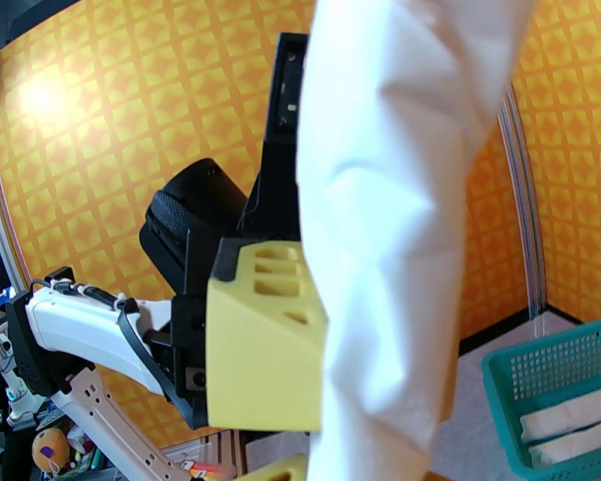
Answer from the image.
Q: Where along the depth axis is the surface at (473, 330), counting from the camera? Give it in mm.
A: 793 millimetres
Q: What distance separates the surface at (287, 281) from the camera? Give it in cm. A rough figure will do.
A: 9 centimetres
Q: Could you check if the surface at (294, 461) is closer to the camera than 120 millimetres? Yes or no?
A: Yes
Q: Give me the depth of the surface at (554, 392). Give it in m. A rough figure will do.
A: 0.50 metres
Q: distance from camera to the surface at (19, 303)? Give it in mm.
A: 297 millimetres
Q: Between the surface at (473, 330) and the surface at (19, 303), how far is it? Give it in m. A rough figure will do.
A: 0.83 metres
